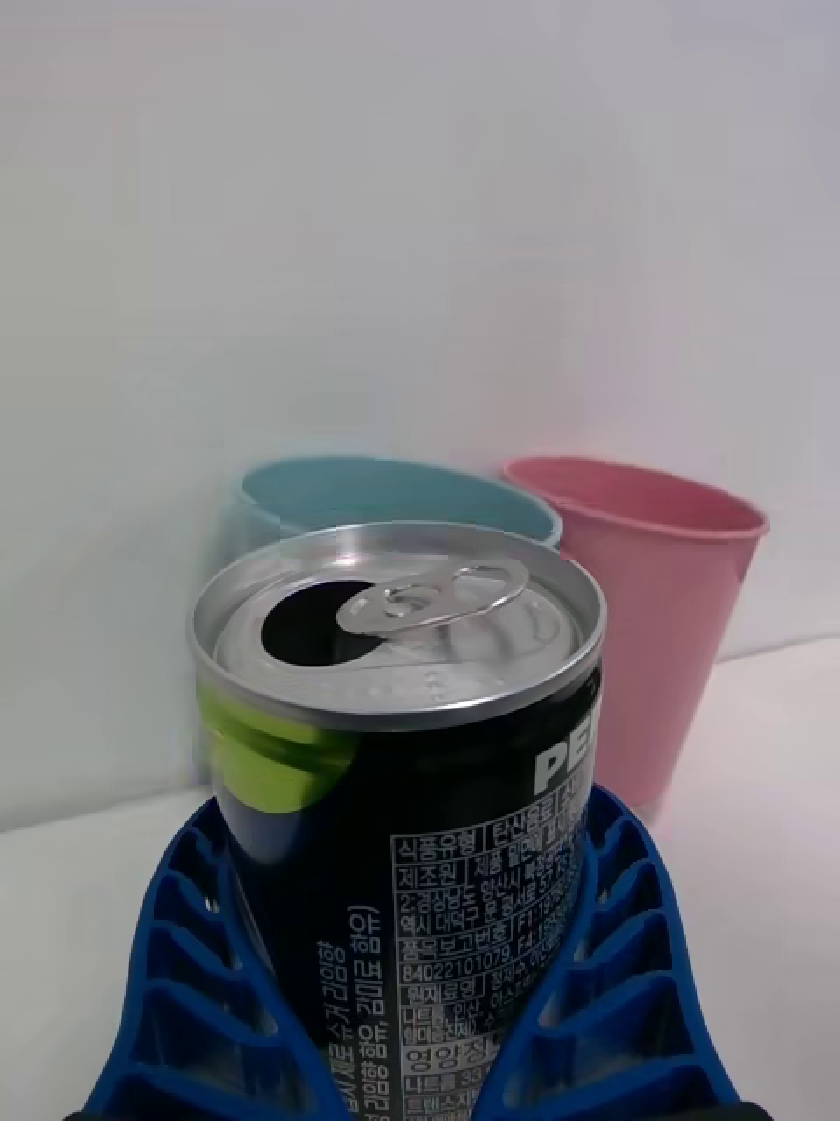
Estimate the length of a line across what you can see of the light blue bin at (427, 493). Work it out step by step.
Actual size ≈ 16.7 cm
Edge pixels: (231, 510), (532, 497)
Size in pixels = sqrt((532 - 231)^2 + (510 - 497)^2) = 301 px
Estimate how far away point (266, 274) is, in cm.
36.0
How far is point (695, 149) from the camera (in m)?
0.462
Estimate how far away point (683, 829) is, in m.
0.480
